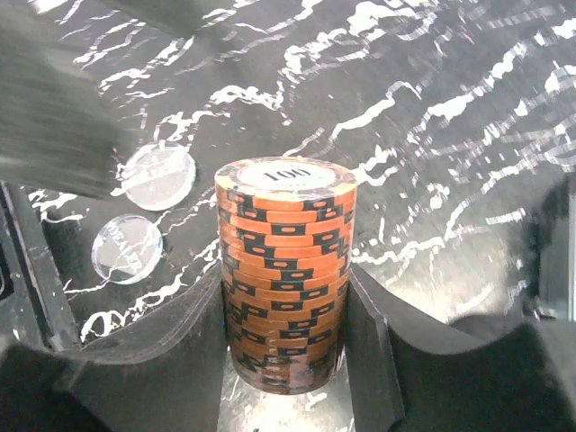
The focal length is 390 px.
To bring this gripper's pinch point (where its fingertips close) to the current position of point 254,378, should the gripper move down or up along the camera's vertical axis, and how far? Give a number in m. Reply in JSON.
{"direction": "down", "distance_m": 0.030}

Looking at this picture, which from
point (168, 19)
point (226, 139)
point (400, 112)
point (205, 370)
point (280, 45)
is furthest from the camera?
point (280, 45)

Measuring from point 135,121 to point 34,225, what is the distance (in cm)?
13.1

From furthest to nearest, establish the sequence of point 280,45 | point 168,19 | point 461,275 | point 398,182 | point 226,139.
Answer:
point 280,45 → point 226,139 → point 398,182 → point 461,275 → point 168,19

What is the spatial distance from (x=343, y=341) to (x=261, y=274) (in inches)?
1.79

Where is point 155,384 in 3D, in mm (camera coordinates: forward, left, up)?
(65, 22, -28)

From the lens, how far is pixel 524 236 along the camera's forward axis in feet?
0.878

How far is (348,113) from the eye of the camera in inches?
12.97

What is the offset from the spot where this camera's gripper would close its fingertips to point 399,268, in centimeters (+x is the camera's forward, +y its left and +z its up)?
(12.6, -7.9, -1.7)

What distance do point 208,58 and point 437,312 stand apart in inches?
12.10

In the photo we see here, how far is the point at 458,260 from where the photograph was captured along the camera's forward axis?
0.270m

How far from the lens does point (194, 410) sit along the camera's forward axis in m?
0.089

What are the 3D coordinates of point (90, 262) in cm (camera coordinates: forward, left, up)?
(32.4, 16.4, -3.9)

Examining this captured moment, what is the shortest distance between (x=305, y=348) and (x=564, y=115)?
297 mm

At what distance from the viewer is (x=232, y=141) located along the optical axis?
1.118 feet

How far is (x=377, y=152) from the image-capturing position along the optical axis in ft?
1.021

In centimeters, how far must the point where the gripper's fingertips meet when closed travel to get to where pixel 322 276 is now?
4.5

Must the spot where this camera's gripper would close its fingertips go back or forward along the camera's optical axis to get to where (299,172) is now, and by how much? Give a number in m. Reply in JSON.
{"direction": "back", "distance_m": 0.035}

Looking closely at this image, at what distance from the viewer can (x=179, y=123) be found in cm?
35.8

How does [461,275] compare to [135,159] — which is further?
[135,159]

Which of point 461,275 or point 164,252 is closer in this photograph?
point 461,275

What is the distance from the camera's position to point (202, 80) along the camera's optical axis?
0.372m

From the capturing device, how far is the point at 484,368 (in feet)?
0.143

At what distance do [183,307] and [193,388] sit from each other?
0.065 ft

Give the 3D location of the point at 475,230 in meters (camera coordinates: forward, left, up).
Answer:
(0.275, -0.134, -0.011)

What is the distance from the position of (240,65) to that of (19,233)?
0.257 metres

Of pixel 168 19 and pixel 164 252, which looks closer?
pixel 168 19
